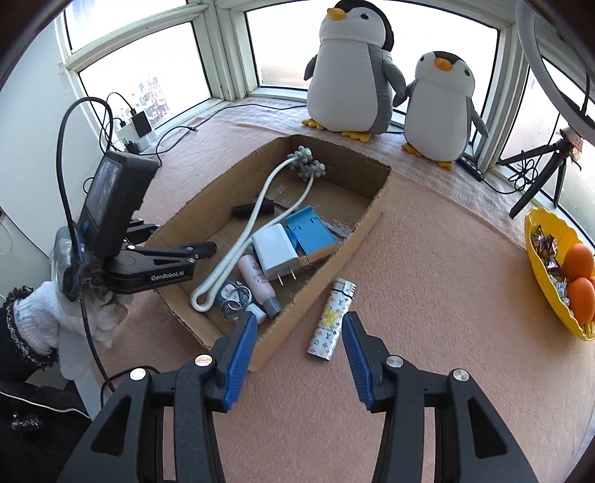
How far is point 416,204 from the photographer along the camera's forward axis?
11.24 inches

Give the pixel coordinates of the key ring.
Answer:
(234, 301)

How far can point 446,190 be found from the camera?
0.302 meters

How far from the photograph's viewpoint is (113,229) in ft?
0.411

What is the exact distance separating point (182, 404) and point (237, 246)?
19.0 centimetres

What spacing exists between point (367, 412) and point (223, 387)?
161mm

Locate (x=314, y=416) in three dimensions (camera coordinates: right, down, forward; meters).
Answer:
(0.014, 0.139, 0.168)

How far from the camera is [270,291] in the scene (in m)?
0.209

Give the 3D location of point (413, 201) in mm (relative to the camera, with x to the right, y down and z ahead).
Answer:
(161, -81, 288)

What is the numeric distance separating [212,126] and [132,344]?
0.518 metres

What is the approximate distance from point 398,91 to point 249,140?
0.300m

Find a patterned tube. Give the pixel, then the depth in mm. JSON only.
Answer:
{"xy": [330, 321], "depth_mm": 205}

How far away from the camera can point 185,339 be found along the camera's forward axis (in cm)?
21.4

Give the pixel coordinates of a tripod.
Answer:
(542, 177)

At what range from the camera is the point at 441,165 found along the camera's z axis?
0.332 metres

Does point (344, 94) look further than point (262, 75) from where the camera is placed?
No

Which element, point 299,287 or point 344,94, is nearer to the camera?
point 299,287

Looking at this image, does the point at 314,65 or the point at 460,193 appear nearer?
the point at 460,193

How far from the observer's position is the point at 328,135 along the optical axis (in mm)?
400

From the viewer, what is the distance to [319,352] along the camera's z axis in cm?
19.1
